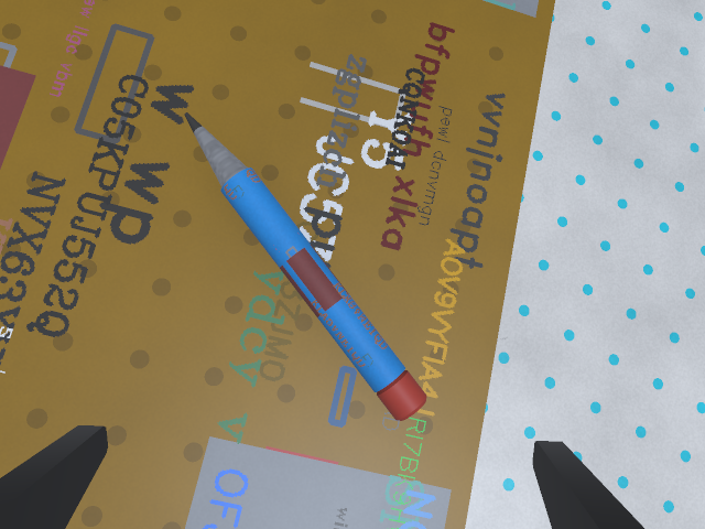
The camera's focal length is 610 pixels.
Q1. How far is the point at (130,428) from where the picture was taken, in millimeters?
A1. About 161 millimeters.

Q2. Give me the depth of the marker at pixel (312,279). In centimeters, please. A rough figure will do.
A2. About 17 centimeters.

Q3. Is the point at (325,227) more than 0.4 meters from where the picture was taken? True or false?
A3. False.

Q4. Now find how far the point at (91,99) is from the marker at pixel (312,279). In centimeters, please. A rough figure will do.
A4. About 8 centimeters.

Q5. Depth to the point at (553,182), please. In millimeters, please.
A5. About 197 millimeters.

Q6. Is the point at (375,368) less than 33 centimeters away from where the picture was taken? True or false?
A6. True.

